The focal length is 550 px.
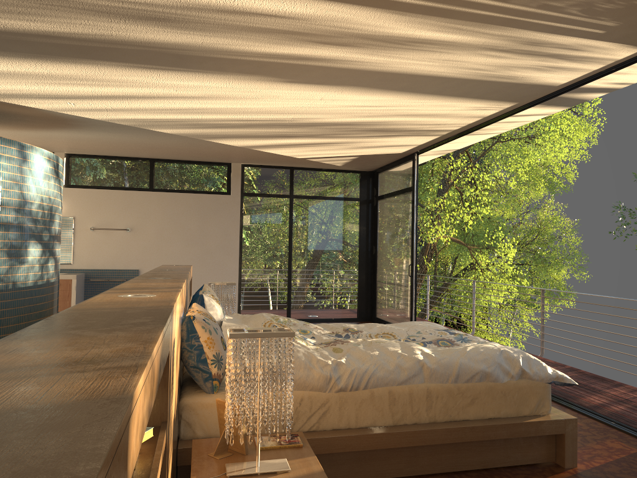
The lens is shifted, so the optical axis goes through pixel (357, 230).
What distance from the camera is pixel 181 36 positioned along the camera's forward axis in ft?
7.43

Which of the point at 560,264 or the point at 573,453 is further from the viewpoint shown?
the point at 560,264

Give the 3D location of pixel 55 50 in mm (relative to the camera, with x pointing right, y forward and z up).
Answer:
(-1225, 2232, 733)

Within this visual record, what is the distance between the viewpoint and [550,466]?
9.93 ft

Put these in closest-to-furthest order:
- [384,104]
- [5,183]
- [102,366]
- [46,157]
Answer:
[102,366], [5,183], [46,157], [384,104]

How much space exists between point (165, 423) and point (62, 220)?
718 centimetres

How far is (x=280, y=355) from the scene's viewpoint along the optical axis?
2.05 metres

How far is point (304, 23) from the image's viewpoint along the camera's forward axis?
2302mm

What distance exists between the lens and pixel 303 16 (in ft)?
7.29

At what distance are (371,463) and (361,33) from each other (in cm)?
210

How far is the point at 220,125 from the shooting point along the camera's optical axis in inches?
160

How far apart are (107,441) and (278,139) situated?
4.57m

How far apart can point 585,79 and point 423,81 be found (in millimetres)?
1414

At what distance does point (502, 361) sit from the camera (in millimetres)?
3091

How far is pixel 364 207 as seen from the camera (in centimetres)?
912

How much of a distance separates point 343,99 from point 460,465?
7.86ft

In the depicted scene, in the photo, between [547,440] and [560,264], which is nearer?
[547,440]

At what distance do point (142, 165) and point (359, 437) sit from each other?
6643 millimetres

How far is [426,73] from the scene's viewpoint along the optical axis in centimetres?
335

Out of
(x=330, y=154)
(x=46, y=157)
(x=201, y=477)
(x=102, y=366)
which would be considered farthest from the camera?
(x=330, y=154)

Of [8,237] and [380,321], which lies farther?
[380,321]

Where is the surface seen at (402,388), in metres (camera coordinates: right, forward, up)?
(0.23, 2.86, -0.82)

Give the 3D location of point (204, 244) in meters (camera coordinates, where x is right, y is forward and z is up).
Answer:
(-2.30, 8.30, -0.21)
